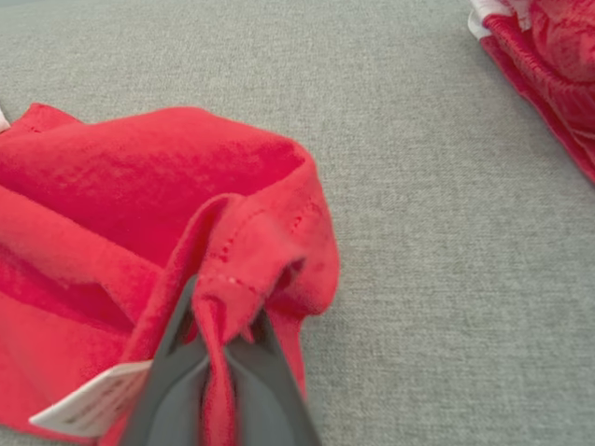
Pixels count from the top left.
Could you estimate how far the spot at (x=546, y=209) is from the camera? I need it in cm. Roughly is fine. 17 cm
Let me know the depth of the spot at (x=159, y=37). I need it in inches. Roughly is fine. 10 in
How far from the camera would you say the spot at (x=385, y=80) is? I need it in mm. 221 mm
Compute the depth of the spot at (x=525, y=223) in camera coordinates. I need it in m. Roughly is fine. 0.17 m
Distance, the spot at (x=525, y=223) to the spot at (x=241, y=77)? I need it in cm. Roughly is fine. 14 cm
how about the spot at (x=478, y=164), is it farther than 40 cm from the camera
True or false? false
